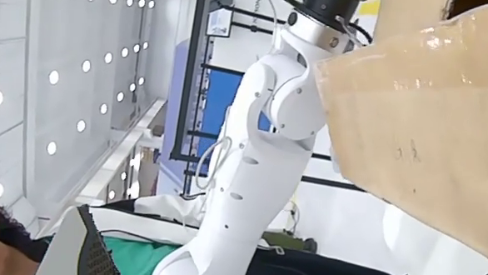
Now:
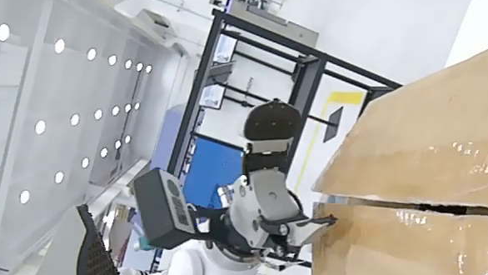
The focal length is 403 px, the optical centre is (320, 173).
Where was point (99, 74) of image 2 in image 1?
[102, 15]
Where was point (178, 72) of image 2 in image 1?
[182, 5]
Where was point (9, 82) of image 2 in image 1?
[16, 33]
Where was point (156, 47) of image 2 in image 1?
out of view
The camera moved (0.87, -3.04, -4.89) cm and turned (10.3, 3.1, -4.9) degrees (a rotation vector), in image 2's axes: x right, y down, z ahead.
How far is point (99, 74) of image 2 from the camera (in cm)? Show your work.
In image 1: (102, 15)
Lens distortion: small
With the camera's turn undone = (102, 15) rotated by (-10.3, -3.1, 4.9) degrees = (97, 72)
Disparity in x = 97 - 99 = -2 px, too small to triangulate
Estimated depth ≈ 609.2 cm
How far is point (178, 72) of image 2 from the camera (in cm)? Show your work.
In image 1: (182, 5)
Lens distortion: small
With the camera's turn undone = (182, 5) rotated by (-10.3, -3.1, 4.9) degrees = (177, 71)
Disparity in x = 177 - 178 = -1 px, too small to triangulate
Estimated depth ≈ 602.9 cm
